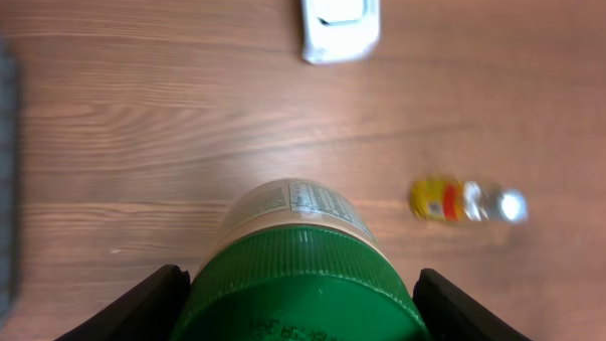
Between the surface at (578, 28) and the surface at (218, 67), the greater distance from the camera belongs to the surface at (578, 28).
Between the surface at (387, 298) and the surface at (407, 147), the greater distance from the camera belongs to the surface at (407, 147).
The surface at (578, 28) lies at a distance from the surface at (407, 147) of about 15.3 in.
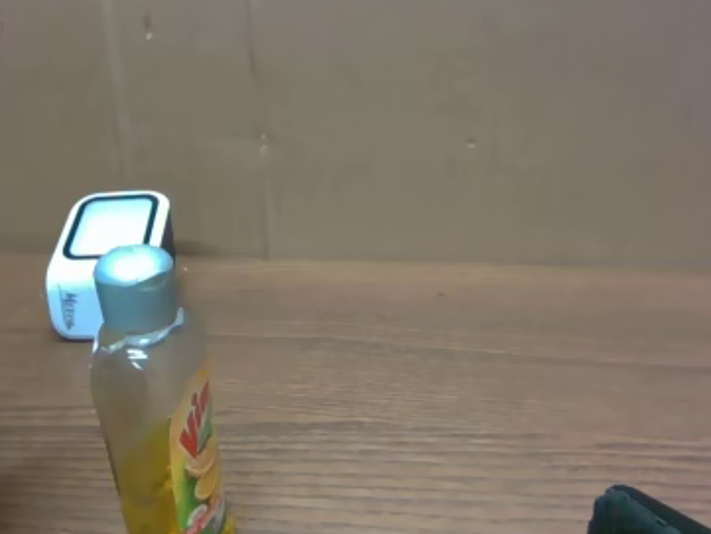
Between the surface at (463, 389) and the surface at (635, 310), the greater distance from the camera belongs to the surface at (635, 310).
Between the surface at (621, 432) and the surface at (487, 14), the greater distance from the camera belongs to the surface at (487, 14).
The surface at (635, 310) lies at a distance from the surface at (487, 14) of about 10.6 in.
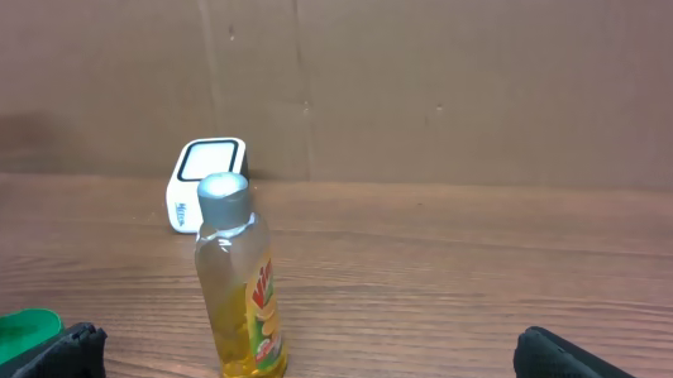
Between the surface at (28, 159) and the surface at (3, 258), the greater distance from the camera belongs to the surface at (28, 159).
The surface at (95, 115) lies at a distance from the surface at (63, 68) of about 3.4 in.
